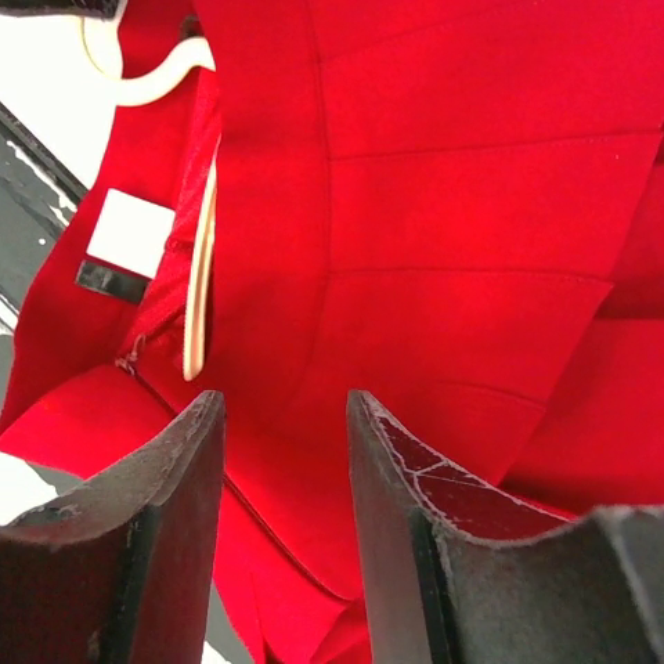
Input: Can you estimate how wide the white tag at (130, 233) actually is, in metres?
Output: Approximately 0.030 m
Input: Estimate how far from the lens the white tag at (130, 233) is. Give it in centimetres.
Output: Approximately 25.6 cm
